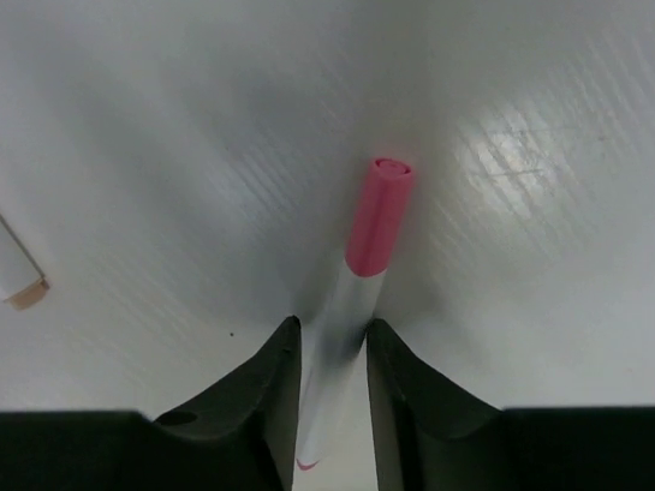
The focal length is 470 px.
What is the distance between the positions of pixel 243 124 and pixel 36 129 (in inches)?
2.31

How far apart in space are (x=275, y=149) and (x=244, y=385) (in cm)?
6.2

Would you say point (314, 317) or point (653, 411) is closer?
point (653, 411)

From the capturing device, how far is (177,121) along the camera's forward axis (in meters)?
0.124

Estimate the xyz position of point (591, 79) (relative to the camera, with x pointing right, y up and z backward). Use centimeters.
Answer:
(5.9, 3.7, -10.4)

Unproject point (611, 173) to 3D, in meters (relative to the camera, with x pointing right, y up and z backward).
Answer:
(0.070, 0.018, -0.114)

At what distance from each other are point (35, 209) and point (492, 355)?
5.81 inches

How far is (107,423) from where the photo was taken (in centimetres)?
3.4

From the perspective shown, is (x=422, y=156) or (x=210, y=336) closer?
(x=422, y=156)

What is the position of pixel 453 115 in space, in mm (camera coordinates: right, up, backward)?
(30, 31, -113)

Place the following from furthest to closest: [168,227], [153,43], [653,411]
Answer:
1. [168,227]
2. [153,43]
3. [653,411]

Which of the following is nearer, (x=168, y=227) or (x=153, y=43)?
(x=153, y=43)

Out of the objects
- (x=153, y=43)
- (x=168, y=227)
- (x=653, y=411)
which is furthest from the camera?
(x=168, y=227)

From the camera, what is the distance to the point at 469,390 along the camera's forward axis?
15.6 cm

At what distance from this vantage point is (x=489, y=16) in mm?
101

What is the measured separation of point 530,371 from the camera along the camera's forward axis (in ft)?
0.486

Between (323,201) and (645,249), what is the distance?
0.087 meters

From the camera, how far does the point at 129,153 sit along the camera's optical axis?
0.428 feet

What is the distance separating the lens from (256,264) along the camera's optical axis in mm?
143

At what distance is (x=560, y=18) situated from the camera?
0.100 metres

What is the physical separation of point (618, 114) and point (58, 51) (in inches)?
5.34

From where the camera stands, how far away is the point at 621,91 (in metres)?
0.105
